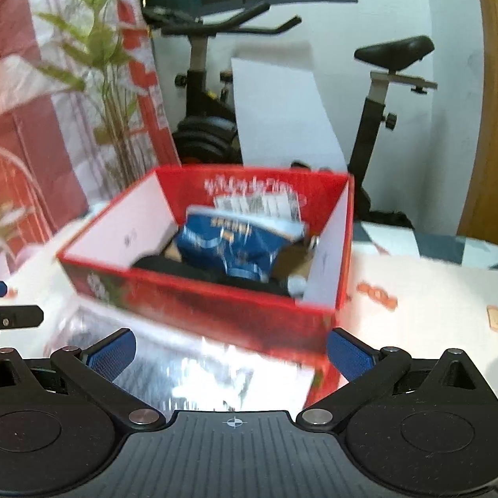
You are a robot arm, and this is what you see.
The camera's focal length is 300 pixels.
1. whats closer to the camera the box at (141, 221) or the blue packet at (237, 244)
The blue packet
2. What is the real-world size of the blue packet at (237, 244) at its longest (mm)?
133 millimeters
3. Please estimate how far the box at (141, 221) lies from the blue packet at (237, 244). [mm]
161 millimeters
